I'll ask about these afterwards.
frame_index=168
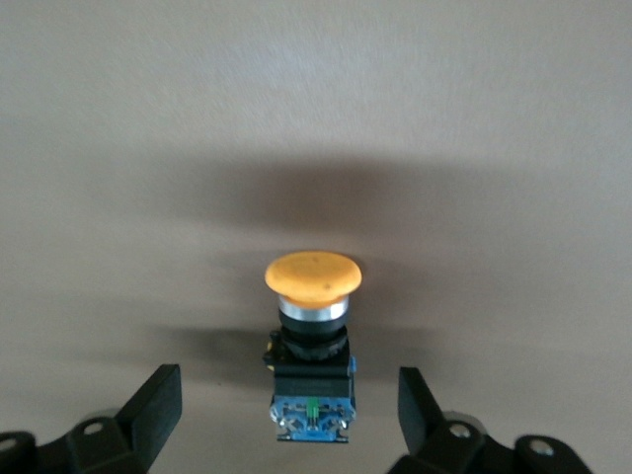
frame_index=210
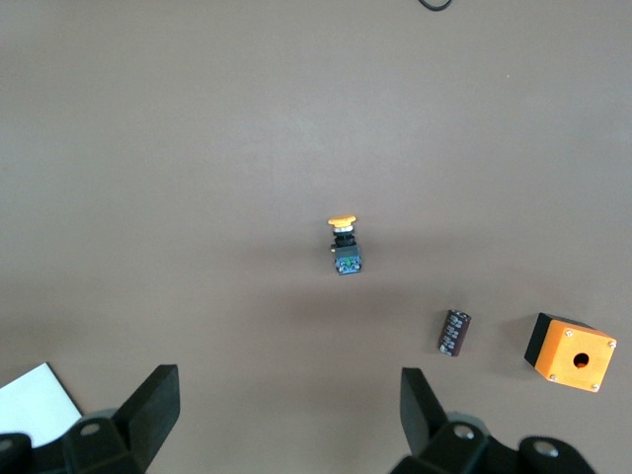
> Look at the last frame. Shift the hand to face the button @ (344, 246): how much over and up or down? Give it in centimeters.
About 5.0 centimeters right and 0.6 centimeters up.
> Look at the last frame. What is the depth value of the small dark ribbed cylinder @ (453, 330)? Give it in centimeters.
Maybe 54.2 centimeters.
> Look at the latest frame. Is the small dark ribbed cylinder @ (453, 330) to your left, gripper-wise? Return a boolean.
False
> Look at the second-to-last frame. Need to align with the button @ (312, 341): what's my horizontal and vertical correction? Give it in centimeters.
Just 0.8 centimeters right and 1.9 centimeters up.
